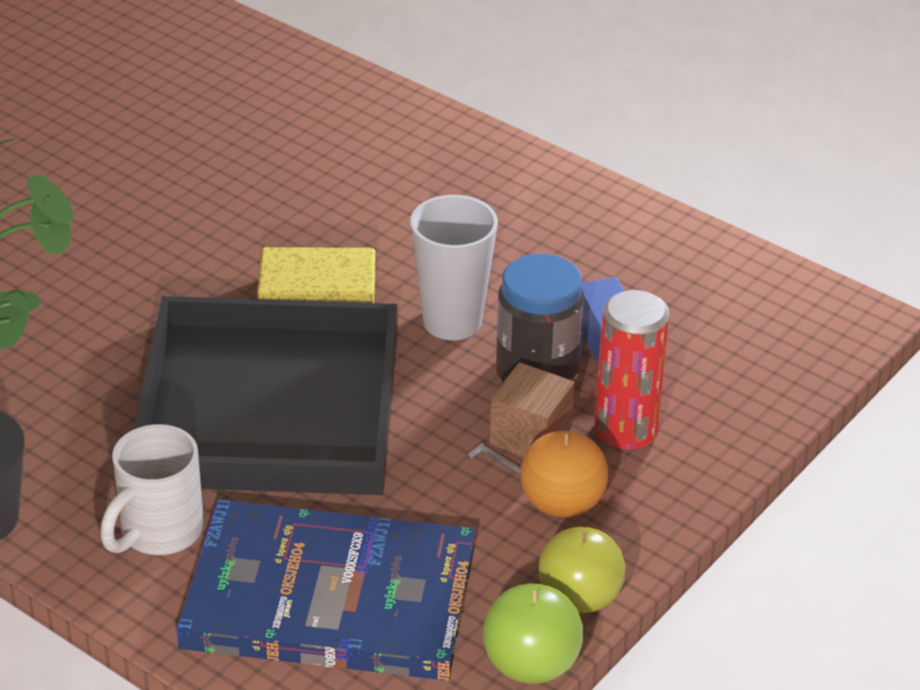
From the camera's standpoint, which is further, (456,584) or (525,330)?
(525,330)

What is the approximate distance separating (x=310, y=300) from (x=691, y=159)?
1.435 metres

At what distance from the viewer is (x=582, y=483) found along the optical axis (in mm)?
1755

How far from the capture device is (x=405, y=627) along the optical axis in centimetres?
167.4

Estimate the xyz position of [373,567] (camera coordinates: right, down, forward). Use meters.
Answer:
(-0.066, 0.171, 1.721)

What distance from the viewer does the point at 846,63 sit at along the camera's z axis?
349.4 centimetres

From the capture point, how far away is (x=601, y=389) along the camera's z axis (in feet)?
5.994

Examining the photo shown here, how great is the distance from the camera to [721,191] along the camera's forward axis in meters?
3.233

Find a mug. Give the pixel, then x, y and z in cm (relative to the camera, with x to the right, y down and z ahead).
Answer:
(155, 492), at (-23.2, 11.3, 171.2)

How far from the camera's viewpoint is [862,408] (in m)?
1.938

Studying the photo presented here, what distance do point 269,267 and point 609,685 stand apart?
0.780 m

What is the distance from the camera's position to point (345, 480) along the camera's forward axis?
5.909ft

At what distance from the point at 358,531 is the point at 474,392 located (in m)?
0.211

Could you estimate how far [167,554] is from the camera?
175.6 cm

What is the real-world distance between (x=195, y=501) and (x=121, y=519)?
6.2cm

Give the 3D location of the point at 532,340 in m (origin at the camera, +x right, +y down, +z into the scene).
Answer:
(0.060, -0.004, 1.860)

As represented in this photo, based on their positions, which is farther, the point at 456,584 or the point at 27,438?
the point at 27,438

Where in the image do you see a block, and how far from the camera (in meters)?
(530, 408), 1.818 meters
